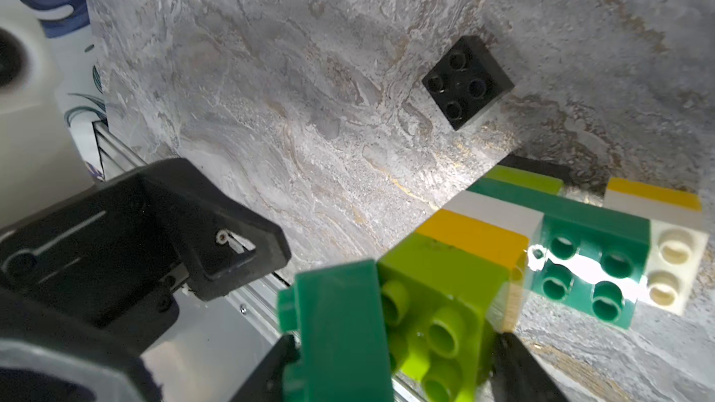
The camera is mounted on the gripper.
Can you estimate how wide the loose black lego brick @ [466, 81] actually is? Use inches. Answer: My estimate is 1.4in.
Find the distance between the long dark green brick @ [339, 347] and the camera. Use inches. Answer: Looks like 3.0in.
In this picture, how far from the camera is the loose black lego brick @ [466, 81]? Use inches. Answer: About 6.6in.
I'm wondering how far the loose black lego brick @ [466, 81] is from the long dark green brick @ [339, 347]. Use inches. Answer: roughly 5.0in
